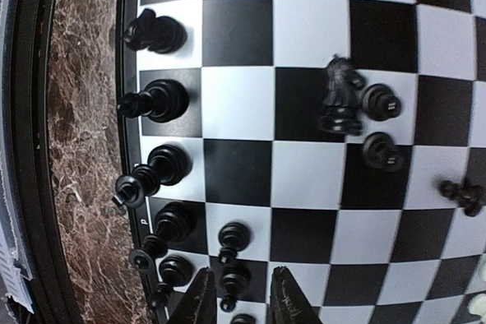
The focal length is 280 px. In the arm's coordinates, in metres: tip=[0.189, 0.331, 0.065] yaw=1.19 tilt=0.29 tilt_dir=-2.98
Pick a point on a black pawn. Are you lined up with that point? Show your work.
Black pawn: pixel (233, 278)
Going straight down, the gripper lands at: (255, 229)
Offset right in the image ~ -0.010 m
Offset up in the image ~ -0.029 m
Image right, in the arm's axes = (cos(yaw), sin(yaw)) = (cos(1.19), sin(1.19)) = (0.372, 0.928)
Image up, in the arm's axes = (-sin(yaw), cos(yaw)) = (-0.928, 0.372)
Move = offset right * image right + offset up * image up = -0.010 * (0.372, 0.928) + (-0.029) * (-0.928, 0.372) = (0.023, -0.020) m
New position = tip + move = (0.189, 0.331) + (0.023, -0.020) = (0.212, 0.311) m
Length of the move = sqrt(0.023**2 + (-0.020)**2) = 0.030 m
Lined up (within 0.02 m)? 0.030 >= 0.02, so no
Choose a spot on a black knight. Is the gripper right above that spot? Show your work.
Black knight: pixel (340, 95)
Going straight down, the gripper lands at: (255, 229)
Offset right in the image ~ 0.034 m
Offset up in the image ~ 0.064 m
Image right, in the arm's axes = (cos(yaw), sin(yaw)) = (cos(1.19), sin(1.19)) = (0.372, 0.928)
Image up, in the arm's axes = (-sin(yaw), cos(yaw)) = (-0.928, 0.372)
Move = offset right * image right + offset up * image up = 0.034 * (0.372, 0.928) + 0.064 * (-0.928, 0.372) = (-0.047, 0.055) m
New position = tip + move = (0.189, 0.331) + (-0.047, 0.055) = (0.142, 0.386) m
Length of the move = sqrt((-0.047)**2 + 0.055**2) = 0.072 m
Lined up (within 0.02 m)? 0.072 >= 0.02, so no
